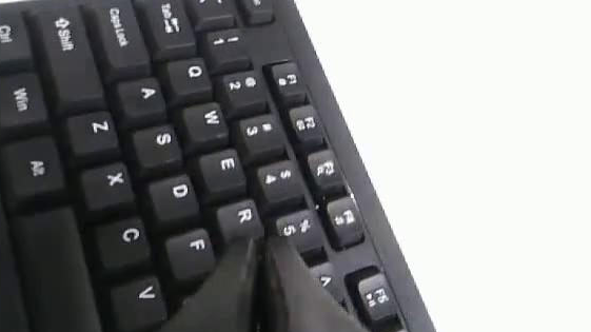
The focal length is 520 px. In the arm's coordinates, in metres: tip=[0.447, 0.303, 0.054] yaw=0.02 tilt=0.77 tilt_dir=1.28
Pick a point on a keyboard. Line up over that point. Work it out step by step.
Keyboard: pixel (119, 134)
Spot straight below the gripper: (197, 319)
Offset right in the picture ≈ -0.034 m
Offset up in the picture ≈ 0.059 m
Picture right, in the arm's axes = (cos(yaw), sin(yaw)) = (cos(0.02), sin(0.02)) = (1.000, 0.020)
Picture up, in the arm's axes = (-sin(yaw), cos(yaw)) = (-0.020, 1.000)
Move = offset right × picture right + offset up × picture up = -0.034 × (1.000, 0.020) + 0.059 × (-0.020, 1.000) = (-0.035, 0.058) m
Target = tip + move = (0.447, 0.303) + (-0.035, 0.058) = (0.412, 0.361) m
Distance to move = √((-0.035)² + 0.058²) = 0.068 m
Lined up to begin with (within 0.02 m)? 0.068 ≥ 0.02, so no
